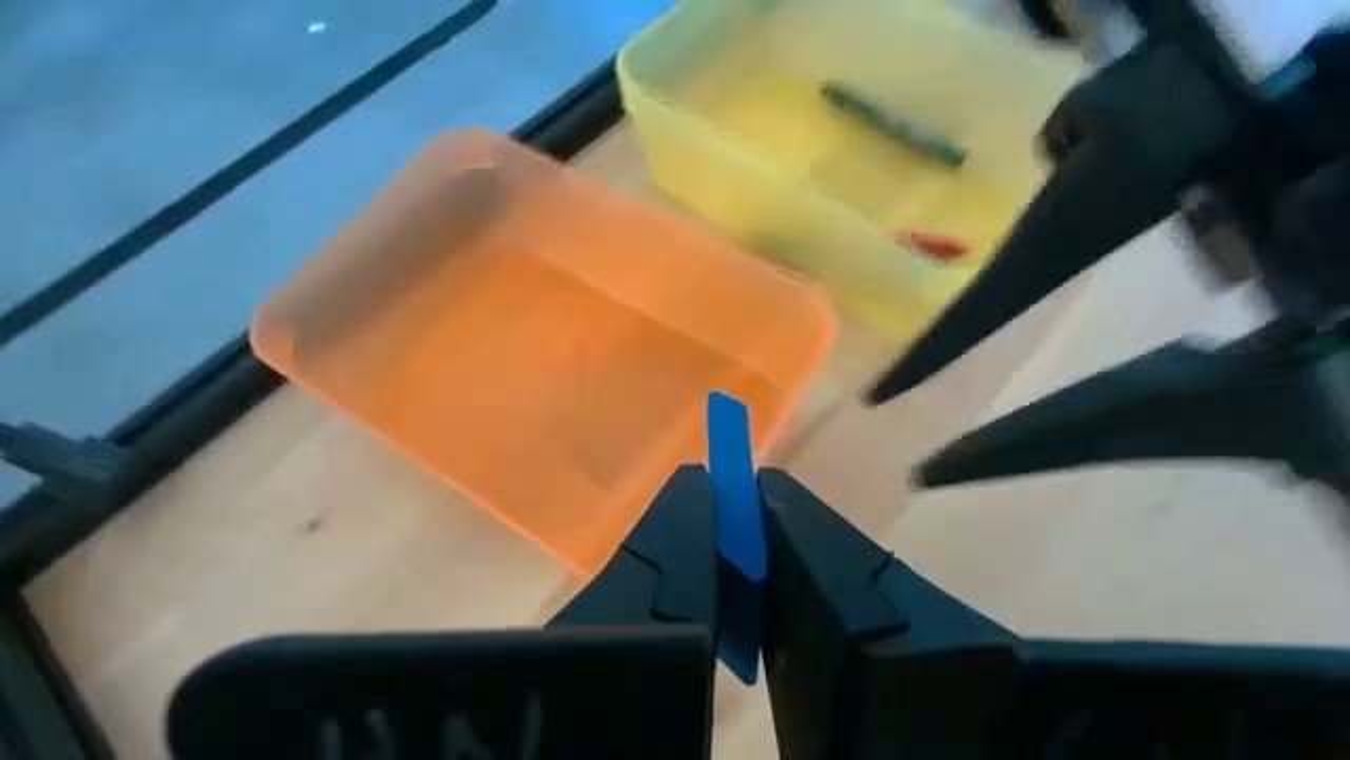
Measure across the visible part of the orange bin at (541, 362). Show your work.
Actual size ≈ 14.5 cm
Opposite edges: (445, 482), (634, 197)
Size in the image = √((634 - 445)² + (482 - 197)²) = 342 px
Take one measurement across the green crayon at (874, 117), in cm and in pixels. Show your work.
Actual size ≈ 8.8 cm
Opposite edges: (821, 89), (963, 164)
Size in the image = √((963 - 821)² + (164 - 89)²) = 161 px
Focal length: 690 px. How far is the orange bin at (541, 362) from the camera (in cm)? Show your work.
Depth = focal length · actual size / size in the image = 690 · 14.5 / 342 = 29.3 cm
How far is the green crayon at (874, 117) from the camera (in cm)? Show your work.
Depth = focal length · actual size / size in the image = 690 · 8.8 / 161 = 37.7 cm
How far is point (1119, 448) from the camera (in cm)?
14.8
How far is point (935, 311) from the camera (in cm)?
28.0
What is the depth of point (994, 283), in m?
0.149
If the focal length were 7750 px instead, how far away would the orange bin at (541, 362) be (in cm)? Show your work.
Depth = focal length · actual size / size in the image = 7750 · 14.5 / 342 = 328.6 cm
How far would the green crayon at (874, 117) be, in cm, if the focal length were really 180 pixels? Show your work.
Depth = focal length · actual size / size in the image = 180 · 8.8 / 161 = 9.8 cm
